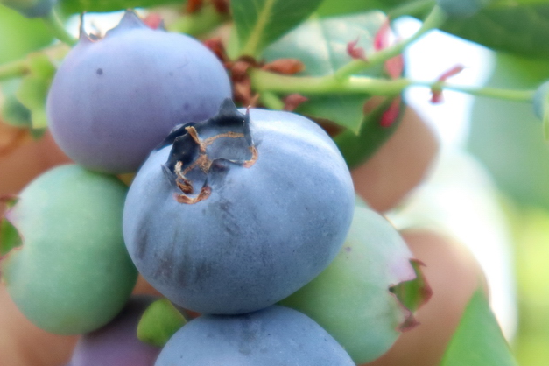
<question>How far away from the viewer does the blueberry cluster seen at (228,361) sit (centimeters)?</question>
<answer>Estimated at 9.3 centimeters.</answer>
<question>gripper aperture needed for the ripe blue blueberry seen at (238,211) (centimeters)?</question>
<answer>About 1.7 centimeters.</answer>
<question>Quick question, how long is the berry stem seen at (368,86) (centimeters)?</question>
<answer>About 2.4 centimeters.</answer>
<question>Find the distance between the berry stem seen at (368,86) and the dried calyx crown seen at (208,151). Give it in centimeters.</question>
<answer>My estimate is 2.2 centimeters.</answer>
